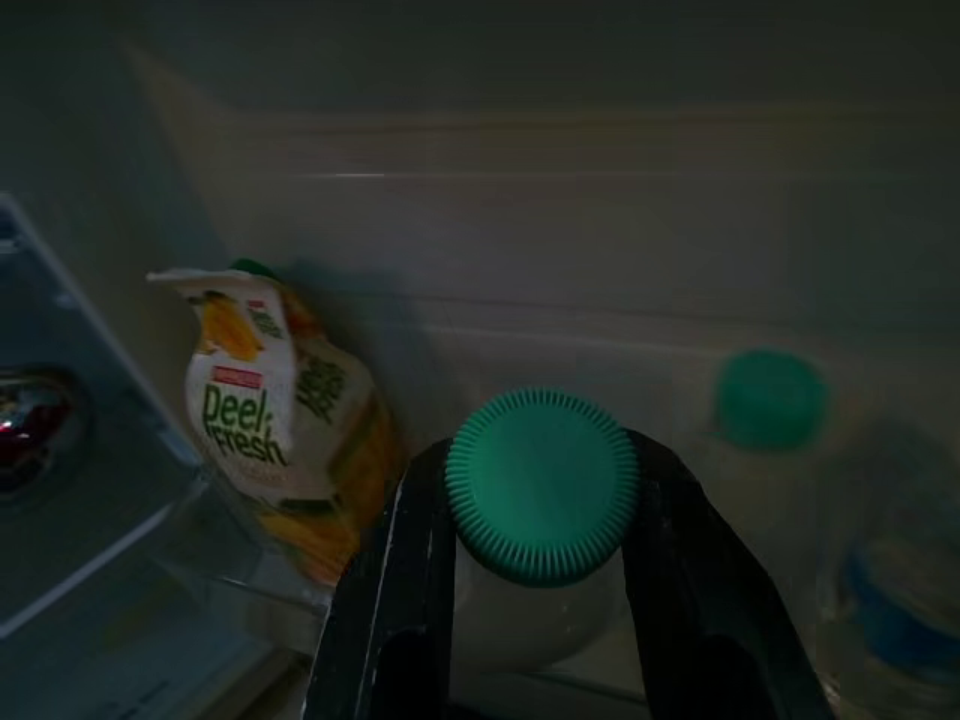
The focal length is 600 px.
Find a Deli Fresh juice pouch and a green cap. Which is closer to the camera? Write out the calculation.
Deli Fresh juice pouch: pixel (288, 413), depth ≈ 27.0 cm
Green cap: pixel (542, 464), depth ≈ 8.6 cm
Comparison: 8.6 < 27.0
Closer to the camera: green cap
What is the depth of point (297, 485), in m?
0.29
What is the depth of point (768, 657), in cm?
6.3
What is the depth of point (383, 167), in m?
0.24
